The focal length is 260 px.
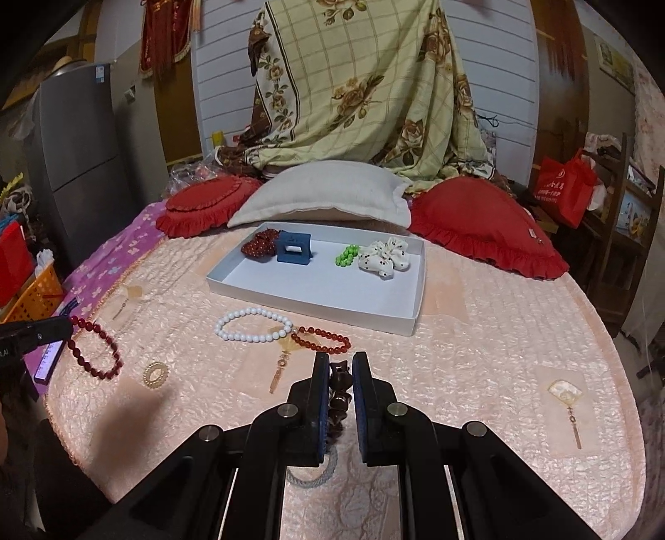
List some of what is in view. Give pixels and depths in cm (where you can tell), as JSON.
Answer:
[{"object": "grey pillow", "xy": [324, 195], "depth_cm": 51.3}, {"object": "orange basket", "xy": [35, 297]}, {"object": "white tray", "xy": [315, 300]}, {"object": "black bead bracelet", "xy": [339, 393]}]

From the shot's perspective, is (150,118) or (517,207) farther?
(150,118)

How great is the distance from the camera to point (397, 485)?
0.601ft

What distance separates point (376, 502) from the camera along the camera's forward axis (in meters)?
0.17

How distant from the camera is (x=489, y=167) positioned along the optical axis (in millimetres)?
854

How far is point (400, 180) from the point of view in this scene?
0.71 m

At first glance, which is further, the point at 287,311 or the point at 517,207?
the point at 517,207

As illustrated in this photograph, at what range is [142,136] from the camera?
112.5cm

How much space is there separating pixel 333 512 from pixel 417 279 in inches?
13.97

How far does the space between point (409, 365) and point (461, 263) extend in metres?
0.26

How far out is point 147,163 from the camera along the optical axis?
4.171 ft

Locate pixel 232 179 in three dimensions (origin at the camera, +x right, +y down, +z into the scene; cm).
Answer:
(-30.8, -34.6, 67.3)

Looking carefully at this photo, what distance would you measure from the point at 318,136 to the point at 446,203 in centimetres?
68.2

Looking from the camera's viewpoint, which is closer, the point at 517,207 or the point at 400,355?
the point at 400,355

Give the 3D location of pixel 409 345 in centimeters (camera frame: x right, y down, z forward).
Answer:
(9.4, 6.4, 31.2)

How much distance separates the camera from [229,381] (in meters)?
0.28

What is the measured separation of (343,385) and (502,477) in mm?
84

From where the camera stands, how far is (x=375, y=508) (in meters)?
0.17
